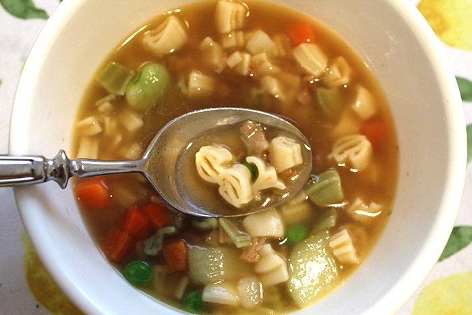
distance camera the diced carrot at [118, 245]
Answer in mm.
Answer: Approximately 257 mm.
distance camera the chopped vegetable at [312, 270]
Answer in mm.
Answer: Approximately 259 mm.
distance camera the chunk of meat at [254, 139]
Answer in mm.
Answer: Approximately 270 mm.
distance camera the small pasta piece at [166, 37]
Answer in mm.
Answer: Approximately 273 mm.
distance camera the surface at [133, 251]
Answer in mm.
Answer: Approximately 260 mm.
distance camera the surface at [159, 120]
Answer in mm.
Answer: Approximately 271 mm.
